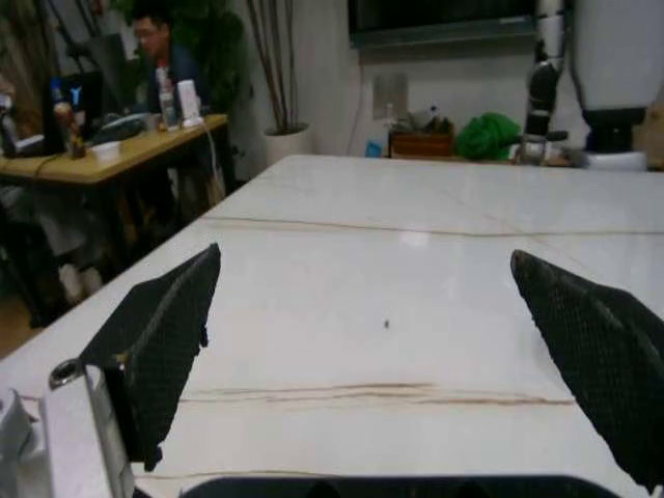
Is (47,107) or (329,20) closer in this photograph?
(47,107)

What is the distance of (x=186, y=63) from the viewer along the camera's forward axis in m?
2.09

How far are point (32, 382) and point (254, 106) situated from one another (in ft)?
9.09

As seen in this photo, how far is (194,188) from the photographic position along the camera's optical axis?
250.0 cm

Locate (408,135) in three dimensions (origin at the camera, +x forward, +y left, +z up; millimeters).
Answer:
(2081, -488, 524)

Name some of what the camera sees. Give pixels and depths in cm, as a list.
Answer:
- tabletop [384,260]: 53.4 cm

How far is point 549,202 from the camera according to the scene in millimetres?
623

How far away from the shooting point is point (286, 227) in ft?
2.15

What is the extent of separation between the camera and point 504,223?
0.58m

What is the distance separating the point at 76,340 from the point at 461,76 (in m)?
2.33

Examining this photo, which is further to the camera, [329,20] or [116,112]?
[329,20]

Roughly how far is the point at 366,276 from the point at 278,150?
2.02m

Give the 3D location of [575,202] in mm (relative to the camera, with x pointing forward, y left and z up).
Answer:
(613, -453, 63)

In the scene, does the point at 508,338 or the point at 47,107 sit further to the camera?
the point at 47,107

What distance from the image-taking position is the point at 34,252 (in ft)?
5.98

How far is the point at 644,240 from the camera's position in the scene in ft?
1.64

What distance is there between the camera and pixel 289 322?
17.72 inches

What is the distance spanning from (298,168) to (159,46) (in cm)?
140.2
